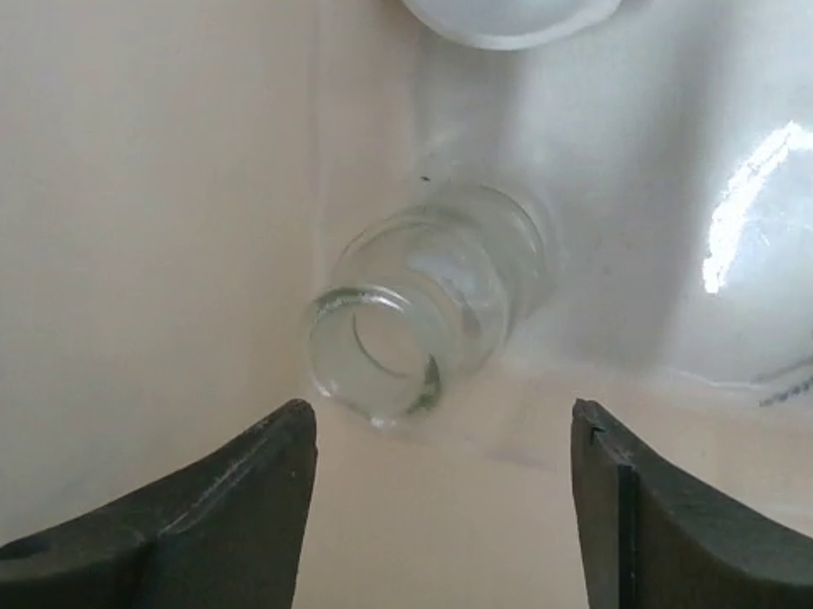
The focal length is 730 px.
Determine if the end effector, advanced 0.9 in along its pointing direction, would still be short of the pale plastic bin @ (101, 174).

Nope.

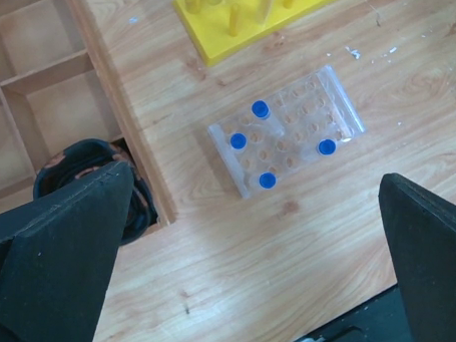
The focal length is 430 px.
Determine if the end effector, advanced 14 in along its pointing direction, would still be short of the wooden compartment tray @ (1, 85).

Nope.

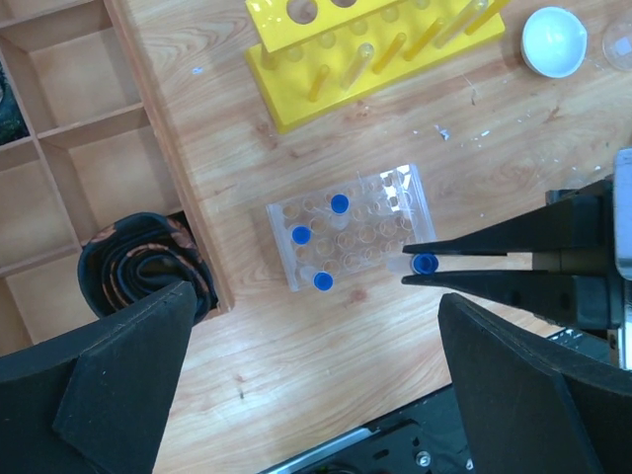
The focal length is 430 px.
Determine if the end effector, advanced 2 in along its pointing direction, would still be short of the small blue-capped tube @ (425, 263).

Yep.

